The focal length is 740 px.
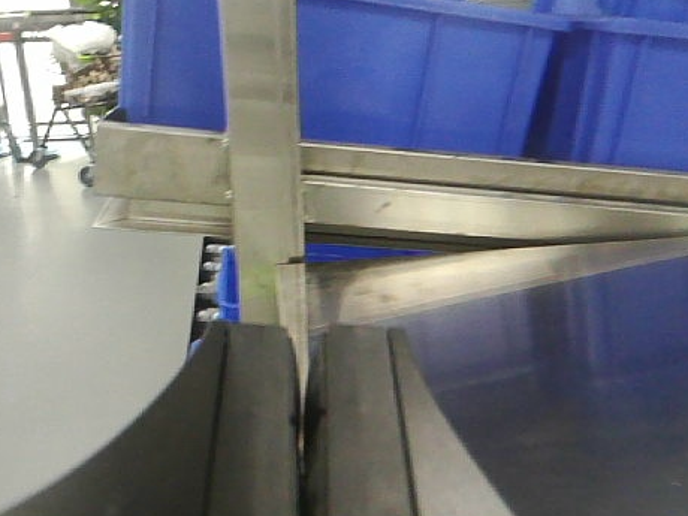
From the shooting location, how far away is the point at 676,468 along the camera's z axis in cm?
36.8

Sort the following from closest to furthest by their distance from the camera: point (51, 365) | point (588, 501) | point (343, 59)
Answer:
point (588, 501)
point (343, 59)
point (51, 365)

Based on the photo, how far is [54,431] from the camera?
172.5 centimetres

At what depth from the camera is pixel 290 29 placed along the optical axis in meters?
0.610

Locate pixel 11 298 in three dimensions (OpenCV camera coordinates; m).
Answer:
(-1.140, 0.140, 2.471)

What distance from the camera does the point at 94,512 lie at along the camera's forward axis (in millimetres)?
69

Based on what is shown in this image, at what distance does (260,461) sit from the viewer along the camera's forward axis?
8.2 cm

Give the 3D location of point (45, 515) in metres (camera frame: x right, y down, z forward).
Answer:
(-0.027, 0.023, 0.067)

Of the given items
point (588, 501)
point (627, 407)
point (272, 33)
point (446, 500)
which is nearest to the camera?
point (446, 500)

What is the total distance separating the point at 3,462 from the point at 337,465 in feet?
5.742

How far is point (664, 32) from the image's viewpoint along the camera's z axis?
742mm

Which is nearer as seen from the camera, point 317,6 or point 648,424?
point 648,424

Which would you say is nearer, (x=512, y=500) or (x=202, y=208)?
(x=512, y=500)

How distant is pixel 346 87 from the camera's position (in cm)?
74.1

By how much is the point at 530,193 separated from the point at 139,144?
38.2 centimetres

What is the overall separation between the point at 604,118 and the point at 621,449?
1.515 ft

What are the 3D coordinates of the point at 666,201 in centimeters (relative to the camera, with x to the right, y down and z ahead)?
(32.2, -5.8, 77.2)

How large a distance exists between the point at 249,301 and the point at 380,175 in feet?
0.574

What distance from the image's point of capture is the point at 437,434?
9.2cm

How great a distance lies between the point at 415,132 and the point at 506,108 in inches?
3.97

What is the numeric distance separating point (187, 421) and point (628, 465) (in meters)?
0.328

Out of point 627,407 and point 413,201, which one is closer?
point 627,407

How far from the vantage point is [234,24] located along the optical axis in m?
0.593
